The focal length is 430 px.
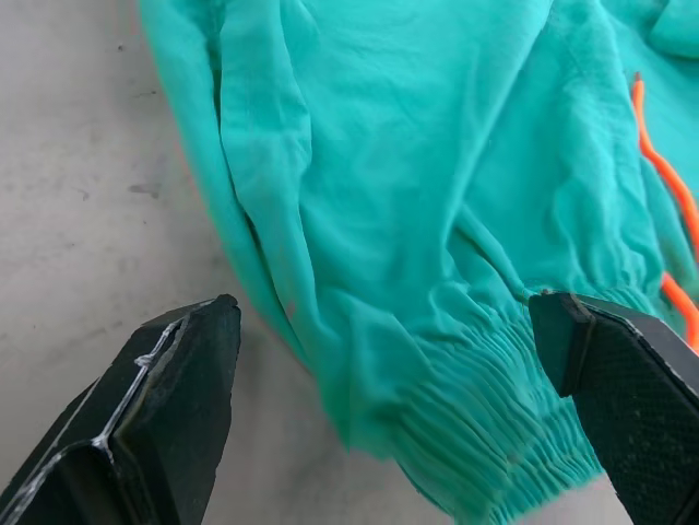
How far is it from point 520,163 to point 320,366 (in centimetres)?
9.2

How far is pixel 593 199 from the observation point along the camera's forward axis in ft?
0.432

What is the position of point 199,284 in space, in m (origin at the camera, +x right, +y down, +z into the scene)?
(-0.038, 0.006, 0.110)

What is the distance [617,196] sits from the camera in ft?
0.467

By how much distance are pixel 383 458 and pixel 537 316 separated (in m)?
0.050

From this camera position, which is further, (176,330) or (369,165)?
(369,165)

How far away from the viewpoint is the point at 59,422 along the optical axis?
0.193 ft

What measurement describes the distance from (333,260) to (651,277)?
0.111 m

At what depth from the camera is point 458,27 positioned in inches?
5.76

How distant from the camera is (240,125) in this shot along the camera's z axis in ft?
0.360

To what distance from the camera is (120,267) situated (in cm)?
10.8

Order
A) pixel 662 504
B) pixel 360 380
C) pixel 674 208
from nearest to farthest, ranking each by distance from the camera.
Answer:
pixel 662 504 → pixel 360 380 → pixel 674 208

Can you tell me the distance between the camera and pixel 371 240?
111mm

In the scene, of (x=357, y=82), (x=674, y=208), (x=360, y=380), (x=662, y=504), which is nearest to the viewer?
(x=662, y=504)

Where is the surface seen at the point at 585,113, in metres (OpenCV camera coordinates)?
(0.083, -0.051, 0.147)

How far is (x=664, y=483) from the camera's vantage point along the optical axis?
2.51 inches

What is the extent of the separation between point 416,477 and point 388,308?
4.0 centimetres

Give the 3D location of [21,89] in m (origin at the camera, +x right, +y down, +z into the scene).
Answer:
(-0.090, -0.047, 0.116)

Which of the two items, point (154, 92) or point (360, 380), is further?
point (154, 92)

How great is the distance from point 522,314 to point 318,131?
0.242 feet

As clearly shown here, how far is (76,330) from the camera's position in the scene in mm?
99

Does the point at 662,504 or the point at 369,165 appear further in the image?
the point at 369,165

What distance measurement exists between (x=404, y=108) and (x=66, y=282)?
4.09 inches
